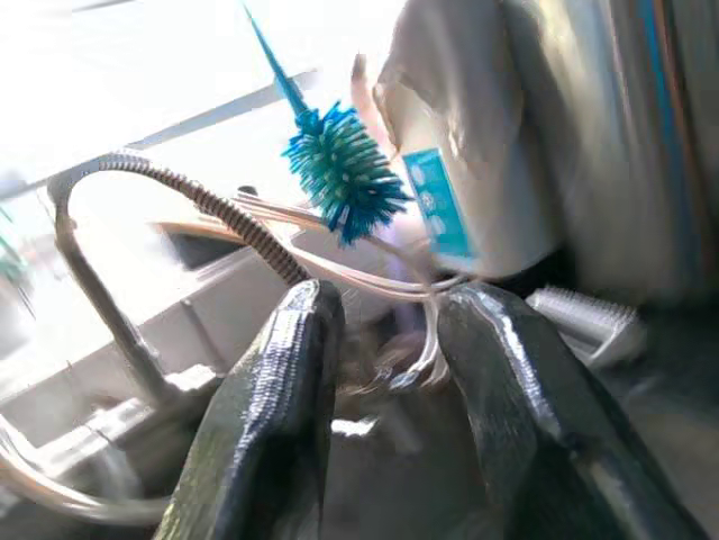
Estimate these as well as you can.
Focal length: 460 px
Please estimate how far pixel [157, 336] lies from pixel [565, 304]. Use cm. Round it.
31
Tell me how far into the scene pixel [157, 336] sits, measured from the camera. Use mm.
354
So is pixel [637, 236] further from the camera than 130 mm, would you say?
Yes.
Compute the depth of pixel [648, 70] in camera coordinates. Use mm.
264
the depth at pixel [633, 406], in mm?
253
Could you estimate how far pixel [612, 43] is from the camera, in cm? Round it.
26
